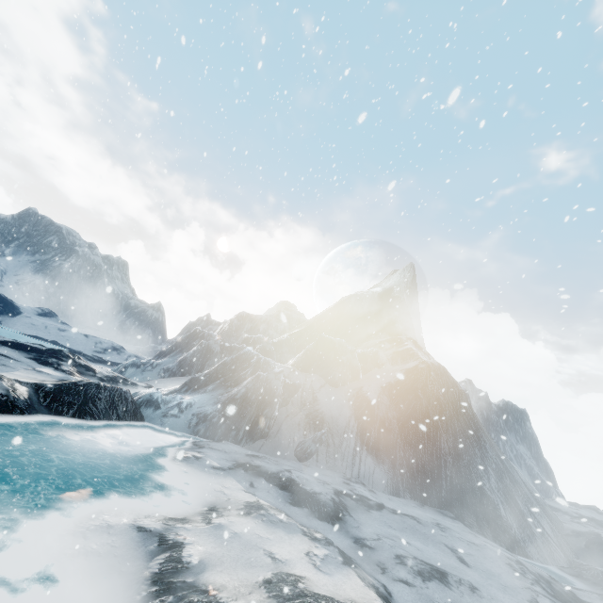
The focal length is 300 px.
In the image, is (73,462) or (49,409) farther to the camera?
(49,409)

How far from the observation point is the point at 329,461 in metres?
17.6

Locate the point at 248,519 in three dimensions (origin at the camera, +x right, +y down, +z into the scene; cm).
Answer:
(-134, 550, 760)

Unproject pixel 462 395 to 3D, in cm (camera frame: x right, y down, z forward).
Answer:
(1361, 794, 2555)

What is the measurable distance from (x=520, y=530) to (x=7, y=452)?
24.0 m

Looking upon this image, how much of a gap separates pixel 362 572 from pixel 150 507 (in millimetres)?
5245

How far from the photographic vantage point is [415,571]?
816cm

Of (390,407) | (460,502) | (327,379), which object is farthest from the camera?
(327,379)

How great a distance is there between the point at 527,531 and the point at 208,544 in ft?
68.2

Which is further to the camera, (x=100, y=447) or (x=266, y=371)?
(x=266, y=371)

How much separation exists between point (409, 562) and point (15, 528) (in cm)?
936

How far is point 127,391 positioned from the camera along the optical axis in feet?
49.3

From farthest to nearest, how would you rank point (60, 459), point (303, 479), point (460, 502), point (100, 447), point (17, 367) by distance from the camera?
point (460, 502) > point (17, 367) > point (303, 479) > point (100, 447) > point (60, 459)

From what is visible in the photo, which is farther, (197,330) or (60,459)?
(197,330)

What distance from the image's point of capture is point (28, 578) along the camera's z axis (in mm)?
4281

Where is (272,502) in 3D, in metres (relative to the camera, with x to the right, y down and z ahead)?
(-0.94, 6.58, 9.86)

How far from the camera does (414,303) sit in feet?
171

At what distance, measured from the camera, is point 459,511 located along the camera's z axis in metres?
17.4

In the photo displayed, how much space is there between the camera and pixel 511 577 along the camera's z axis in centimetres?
1049

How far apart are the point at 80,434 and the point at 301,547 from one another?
919 cm

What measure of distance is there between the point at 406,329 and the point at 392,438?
75.4 feet

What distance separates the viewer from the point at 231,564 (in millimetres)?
5551

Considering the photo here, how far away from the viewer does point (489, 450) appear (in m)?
22.0
